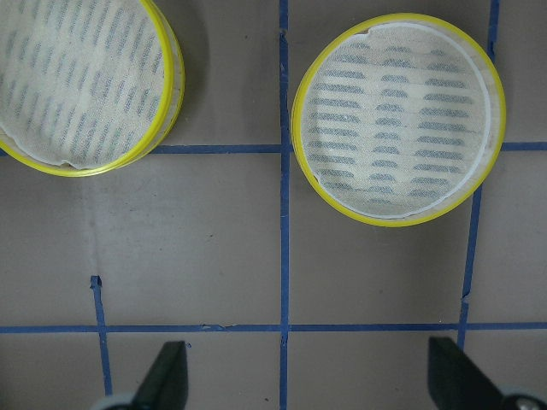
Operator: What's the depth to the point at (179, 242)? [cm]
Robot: About 50.5 centimeters
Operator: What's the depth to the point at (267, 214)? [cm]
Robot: About 49.7 centimeters
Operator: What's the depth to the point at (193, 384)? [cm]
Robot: About 54.9 centimeters
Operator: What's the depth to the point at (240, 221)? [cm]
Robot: About 49.9 centimeters
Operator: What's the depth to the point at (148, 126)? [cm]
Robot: About 44.3 centimeters
